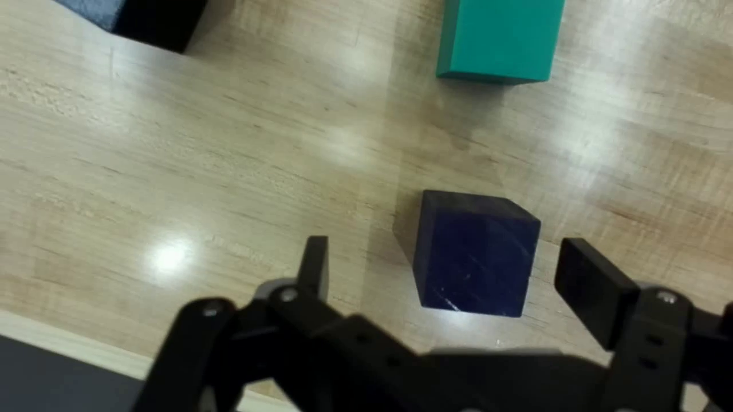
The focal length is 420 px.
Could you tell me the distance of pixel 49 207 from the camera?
253 mm

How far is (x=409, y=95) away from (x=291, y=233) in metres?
0.11

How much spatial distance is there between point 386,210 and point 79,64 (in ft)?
0.62

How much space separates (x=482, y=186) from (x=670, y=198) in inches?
4.26

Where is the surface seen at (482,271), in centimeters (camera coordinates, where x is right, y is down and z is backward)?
(5.2, 2.9, -18.8)

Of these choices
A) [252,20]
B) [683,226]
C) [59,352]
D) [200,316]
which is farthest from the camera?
[59,352]

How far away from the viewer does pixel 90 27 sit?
229 mm

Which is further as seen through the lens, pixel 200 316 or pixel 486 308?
pixel 486 308

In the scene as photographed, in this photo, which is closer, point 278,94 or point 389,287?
point 278,94

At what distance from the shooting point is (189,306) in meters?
0.10

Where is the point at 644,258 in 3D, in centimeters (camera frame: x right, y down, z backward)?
(16.6, 3.1, -25.2)

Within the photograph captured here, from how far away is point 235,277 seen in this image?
26.0 cm

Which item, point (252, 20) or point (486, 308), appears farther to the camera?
point (252, 20)

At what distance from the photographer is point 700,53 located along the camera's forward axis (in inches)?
8.82

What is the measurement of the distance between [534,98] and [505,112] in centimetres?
1.7

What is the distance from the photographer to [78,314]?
0.27 m

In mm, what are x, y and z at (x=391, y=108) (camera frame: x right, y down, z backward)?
(14, -55, -235)

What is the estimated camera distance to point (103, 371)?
278 mm

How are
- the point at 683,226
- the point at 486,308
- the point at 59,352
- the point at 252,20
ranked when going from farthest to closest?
the point at 59,352, the point at 683,226, the point at 252,20, the point at 486,308

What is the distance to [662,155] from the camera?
0.24 m

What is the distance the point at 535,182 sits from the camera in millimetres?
242

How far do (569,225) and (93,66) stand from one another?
0.29 metres
